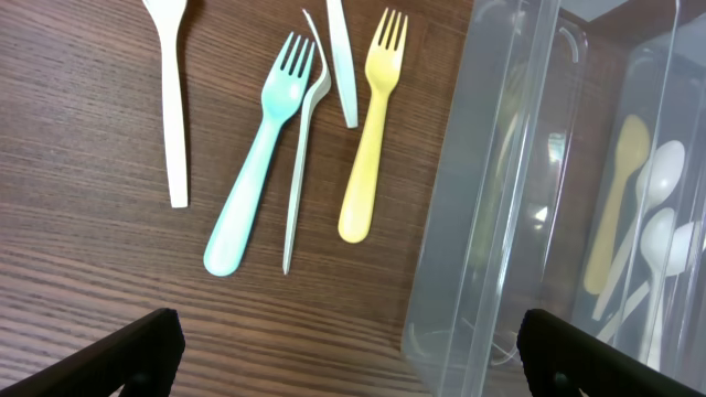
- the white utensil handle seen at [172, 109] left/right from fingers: left by 4 inches
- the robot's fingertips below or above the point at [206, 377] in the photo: above
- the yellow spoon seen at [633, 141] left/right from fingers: right by 10 inches
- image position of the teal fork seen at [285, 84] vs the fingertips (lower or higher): higher
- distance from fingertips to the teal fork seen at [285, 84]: 7 inches
